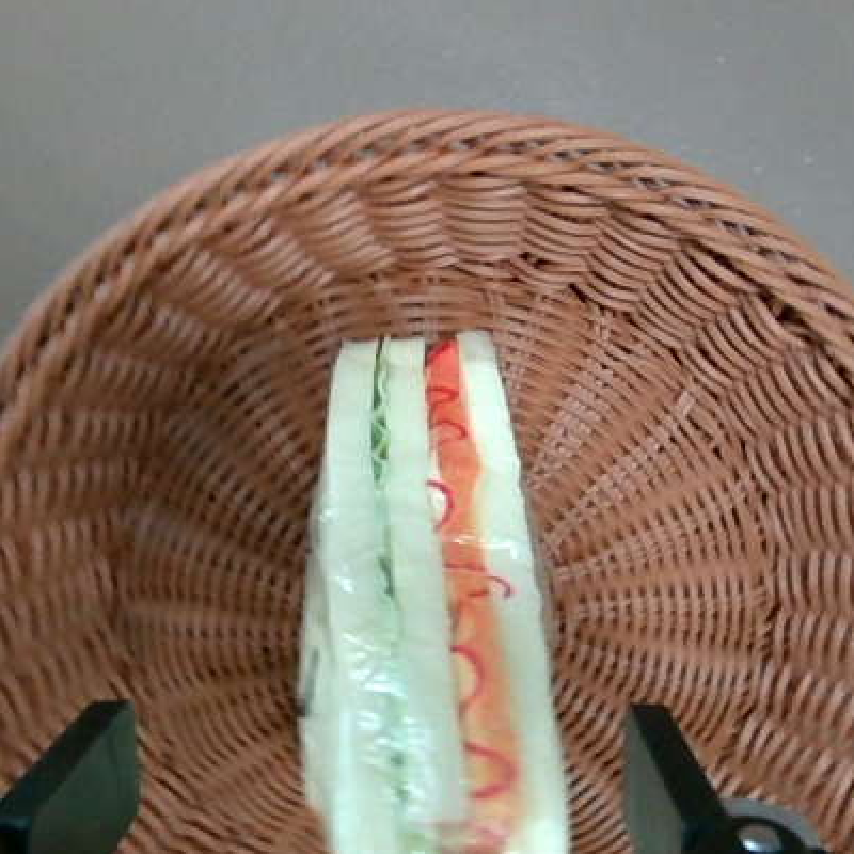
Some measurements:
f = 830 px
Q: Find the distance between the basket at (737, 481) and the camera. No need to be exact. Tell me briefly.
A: Maybe 272 mm.
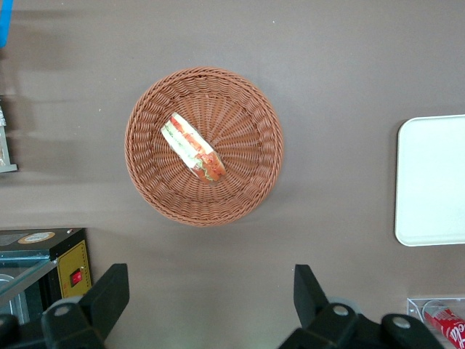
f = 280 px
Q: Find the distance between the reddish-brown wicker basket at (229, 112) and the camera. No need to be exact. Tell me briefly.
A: Maybe 551 mm.
